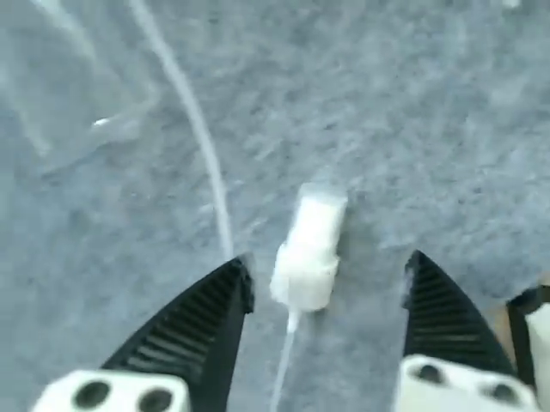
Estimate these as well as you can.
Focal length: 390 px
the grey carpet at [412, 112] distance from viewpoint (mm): 126
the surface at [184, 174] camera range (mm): 144
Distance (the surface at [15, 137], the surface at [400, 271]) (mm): 155
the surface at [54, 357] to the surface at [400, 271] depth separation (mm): 41
